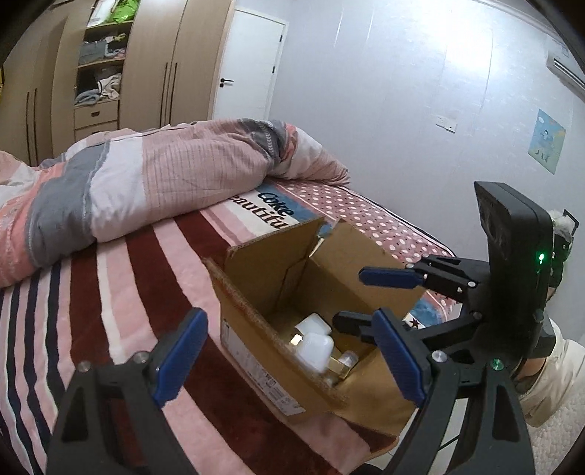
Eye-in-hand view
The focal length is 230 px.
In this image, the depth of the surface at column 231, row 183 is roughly 619 millimetres.
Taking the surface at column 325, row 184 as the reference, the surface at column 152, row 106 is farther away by 478 millimetres.
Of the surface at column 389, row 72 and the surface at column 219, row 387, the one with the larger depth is the surface at column 389, row 72.
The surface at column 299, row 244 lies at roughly 263 millimetres from the camera.
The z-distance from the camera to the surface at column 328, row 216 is 667 millimetres.
